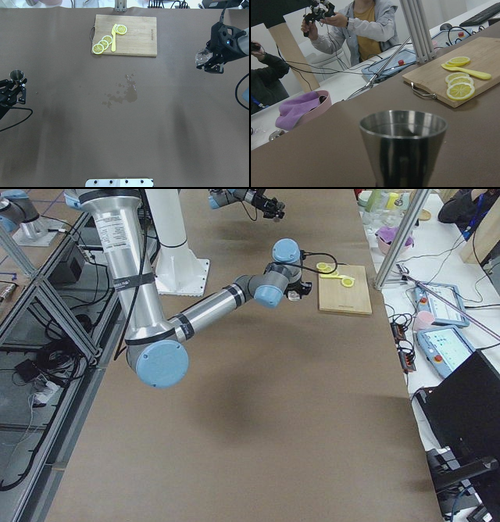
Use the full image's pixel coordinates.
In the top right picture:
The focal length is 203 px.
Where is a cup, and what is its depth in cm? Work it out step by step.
Position in the image: (403, 146)
Edges: (365, 148), (440, 148)
Size in pixels = 440 - 365 = 75 px
Real size ≈ 4.7 cm
Distance from the camera = focal length · real size / size in pixels = 203 · 4.7 / 75 = 12.7 cm
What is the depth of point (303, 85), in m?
1.145
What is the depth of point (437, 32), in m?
1.366
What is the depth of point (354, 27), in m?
1.235
